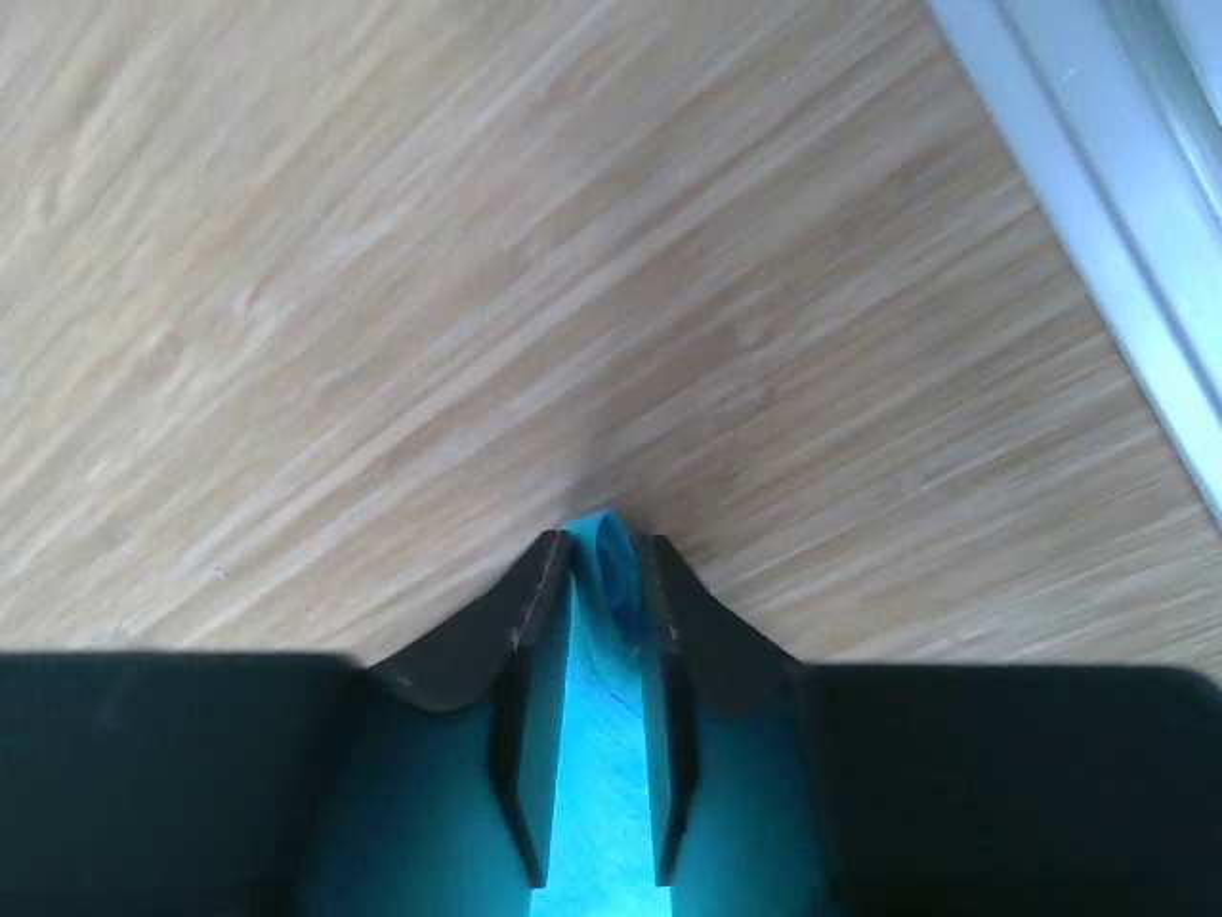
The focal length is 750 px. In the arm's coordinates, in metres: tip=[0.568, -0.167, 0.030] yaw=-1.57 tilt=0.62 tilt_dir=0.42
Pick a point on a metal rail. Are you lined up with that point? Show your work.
Metal rail: at (1096, 182)
Spot straight below the gripper: (599, 548)
Offset right in the image: about 0.077 m
Offset up in the image: about 0.069 m
Image right, in the arm's axes = (cos(yaw), sin(yaw)) = (cos(-1.57), sin(-1.57)) = (0.001, -1.000)
Image up, in the arm's axes = (-sin(yaw), cos(yaw)) = (1.000, 0.001)
Move = offset right * image right + offset up * image up = 0.077 * (0.001, -1.000) + 0.069 * (1.000, 0.001) = (0.069, -0.077) m
Target = tip + move = (0.568, -0.167) + (0.069, -0.077) = (0.637, -0.244) m
Distance to move = sqrt(0.069^2 + (-0.077)^2) = 0.103 m
Lined up (within 0.02 m)? 0.103 >= 0.02, so no
